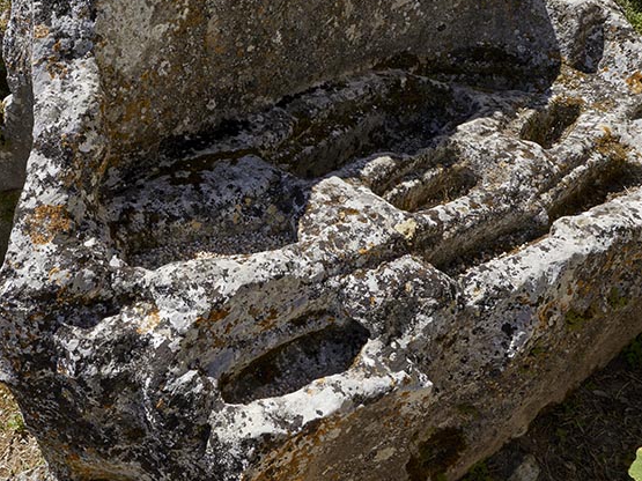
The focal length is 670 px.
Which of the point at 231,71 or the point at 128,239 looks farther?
the point at 231,71

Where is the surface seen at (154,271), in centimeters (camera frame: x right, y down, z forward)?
(-59, 11, 233)

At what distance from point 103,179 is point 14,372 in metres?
0.82

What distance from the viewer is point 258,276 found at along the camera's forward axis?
2.33m

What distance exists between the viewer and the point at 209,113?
2.93m

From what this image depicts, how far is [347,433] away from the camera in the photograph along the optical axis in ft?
7.79

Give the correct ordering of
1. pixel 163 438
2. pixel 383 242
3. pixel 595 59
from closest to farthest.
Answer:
1. pixel 163 438
2. pixel 383 242
3. pixel 595 59

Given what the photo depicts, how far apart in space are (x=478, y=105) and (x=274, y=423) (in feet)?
7.01

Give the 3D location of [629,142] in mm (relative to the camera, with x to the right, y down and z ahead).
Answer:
(1558, -508, 3637)

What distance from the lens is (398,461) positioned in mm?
2865

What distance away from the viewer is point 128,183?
266 cm

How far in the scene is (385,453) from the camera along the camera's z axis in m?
2.72

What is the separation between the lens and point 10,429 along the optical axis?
3.36 metres

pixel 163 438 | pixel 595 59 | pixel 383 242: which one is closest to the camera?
pixel 163 438

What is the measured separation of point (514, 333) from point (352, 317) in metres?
0.72

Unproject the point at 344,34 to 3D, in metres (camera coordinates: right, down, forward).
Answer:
(0.11, -1.05, 3.38)

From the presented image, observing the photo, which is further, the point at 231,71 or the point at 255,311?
the point at 231,71

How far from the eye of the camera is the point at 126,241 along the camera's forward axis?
2483mm

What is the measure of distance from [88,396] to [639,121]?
123 inches

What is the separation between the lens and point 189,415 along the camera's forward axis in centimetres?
215

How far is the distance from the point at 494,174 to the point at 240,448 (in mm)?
1734

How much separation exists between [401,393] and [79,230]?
1250mm

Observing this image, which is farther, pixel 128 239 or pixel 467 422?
pixel 467 422
